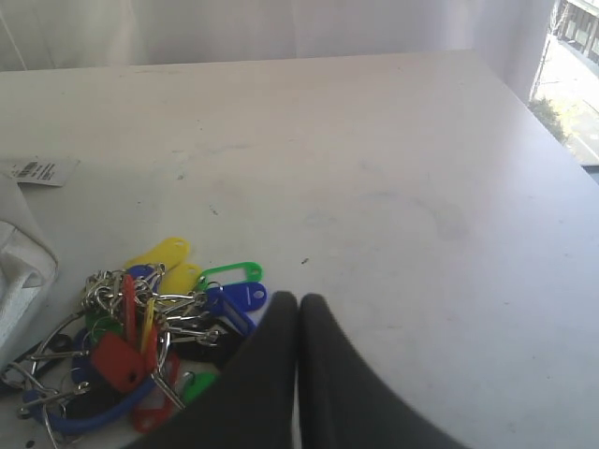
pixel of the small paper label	(37, 171)
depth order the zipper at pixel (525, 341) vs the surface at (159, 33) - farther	No zipper in view
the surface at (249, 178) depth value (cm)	44.7
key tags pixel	(119, 361)
